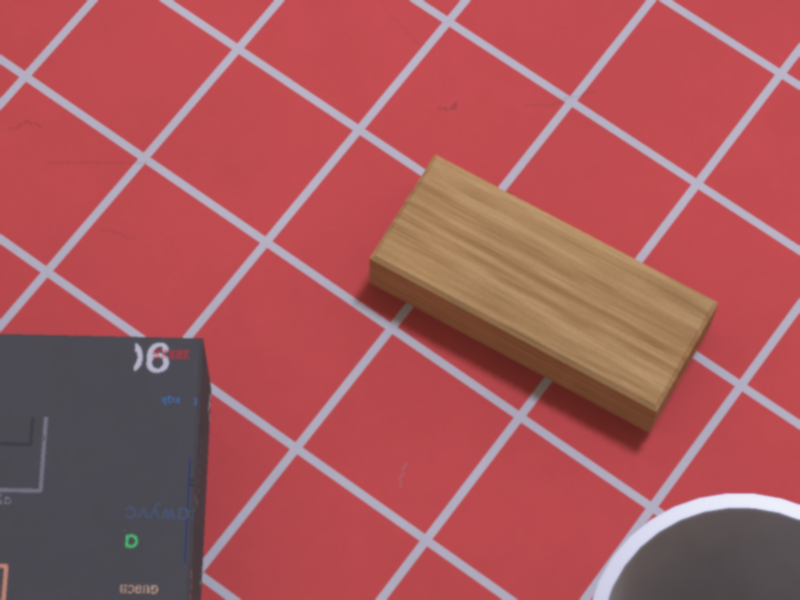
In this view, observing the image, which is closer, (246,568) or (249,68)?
(246,568)

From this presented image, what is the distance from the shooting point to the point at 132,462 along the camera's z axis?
1.981 ft

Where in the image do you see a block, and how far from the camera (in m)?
(542,292), 0.642 m

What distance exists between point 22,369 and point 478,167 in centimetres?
13.9

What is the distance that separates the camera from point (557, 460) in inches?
25.39

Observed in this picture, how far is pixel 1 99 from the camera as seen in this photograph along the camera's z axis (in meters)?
0.68

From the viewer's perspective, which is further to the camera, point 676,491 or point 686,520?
point 676,491

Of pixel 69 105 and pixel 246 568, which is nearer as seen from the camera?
pixel 246 568

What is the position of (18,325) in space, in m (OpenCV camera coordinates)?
(-0.099, 0.007, 0.657)

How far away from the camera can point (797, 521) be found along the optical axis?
534 millimetres

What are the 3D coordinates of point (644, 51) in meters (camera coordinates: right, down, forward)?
(0.066, -0.068, 0.689)

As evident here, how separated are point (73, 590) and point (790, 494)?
0.601ft

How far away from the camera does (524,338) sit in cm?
63.8

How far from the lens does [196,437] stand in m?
0.61

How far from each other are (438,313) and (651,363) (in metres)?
0.06

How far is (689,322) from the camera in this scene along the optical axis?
0.64m

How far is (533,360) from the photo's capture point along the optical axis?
0.65 m

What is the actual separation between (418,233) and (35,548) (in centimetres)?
12.9
